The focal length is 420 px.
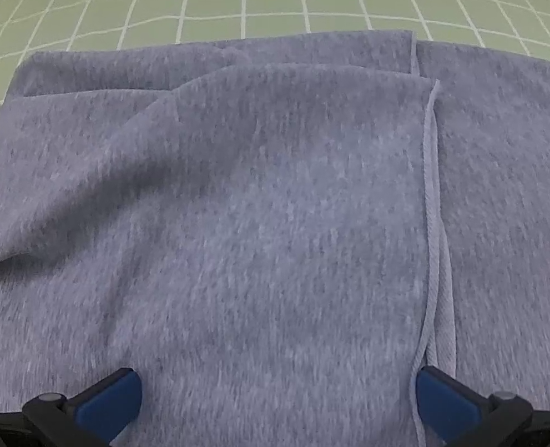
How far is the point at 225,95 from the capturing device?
16.4 cm

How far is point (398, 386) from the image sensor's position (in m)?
0.129

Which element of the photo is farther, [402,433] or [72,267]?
[72,267]

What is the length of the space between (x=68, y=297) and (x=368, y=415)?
0.120 meters

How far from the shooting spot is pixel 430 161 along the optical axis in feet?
0.545

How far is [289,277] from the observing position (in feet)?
0.483

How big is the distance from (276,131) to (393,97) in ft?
0.196

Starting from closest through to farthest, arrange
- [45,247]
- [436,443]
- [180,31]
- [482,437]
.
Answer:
[482,437], [436,443], [45,247], [180,31]

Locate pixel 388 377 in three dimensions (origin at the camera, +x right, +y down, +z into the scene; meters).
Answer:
(0.039, 0.052, 0.131)

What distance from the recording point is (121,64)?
185 millimetres

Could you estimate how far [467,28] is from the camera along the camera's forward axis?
237mm

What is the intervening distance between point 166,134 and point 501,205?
0.482 feet

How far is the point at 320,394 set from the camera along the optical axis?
12.9 cm

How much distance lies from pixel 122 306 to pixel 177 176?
5.4 centimetres

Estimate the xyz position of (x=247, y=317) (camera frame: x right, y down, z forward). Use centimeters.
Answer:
(-1.0, 3.3, 14.1)

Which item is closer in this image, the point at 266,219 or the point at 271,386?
the point at 271,386

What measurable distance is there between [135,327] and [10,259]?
0.064 metres

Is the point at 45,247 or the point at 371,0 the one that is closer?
the point at 45,247

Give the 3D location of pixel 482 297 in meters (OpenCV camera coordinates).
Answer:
(0.083, 0.028, 0.149)

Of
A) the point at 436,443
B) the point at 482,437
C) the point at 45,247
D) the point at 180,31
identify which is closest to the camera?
the point at 482,437

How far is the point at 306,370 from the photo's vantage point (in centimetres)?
13.3

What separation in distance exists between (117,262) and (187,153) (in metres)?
0.050

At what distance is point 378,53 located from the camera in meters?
0.204
